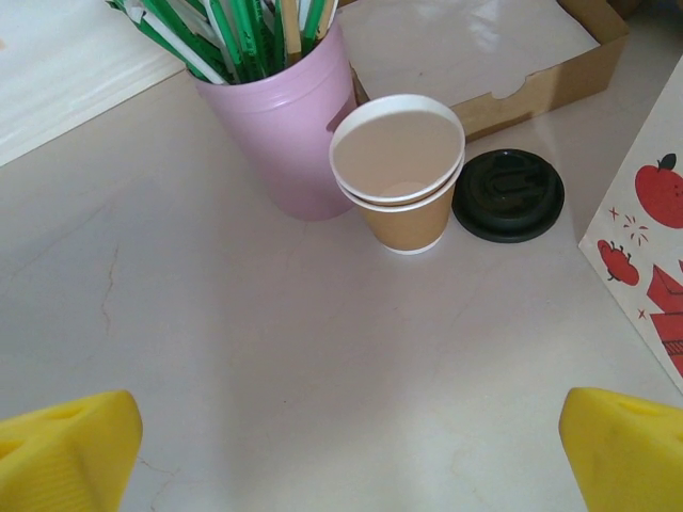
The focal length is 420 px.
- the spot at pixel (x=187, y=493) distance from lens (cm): 30.7
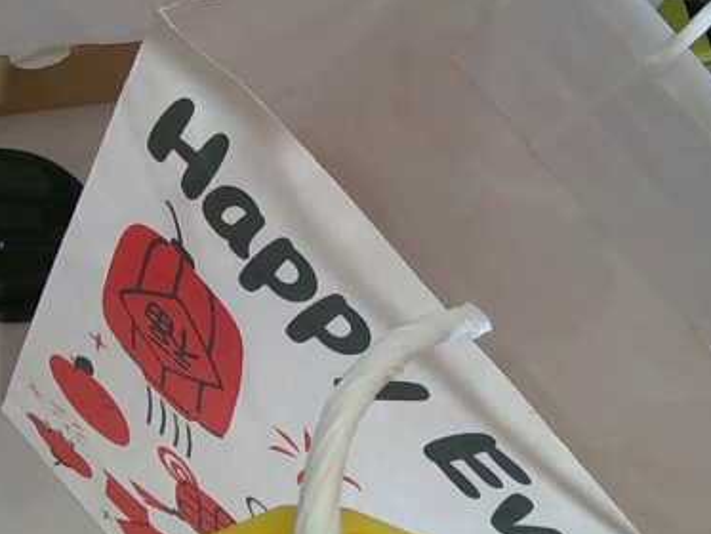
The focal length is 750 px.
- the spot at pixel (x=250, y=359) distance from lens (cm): 16.7
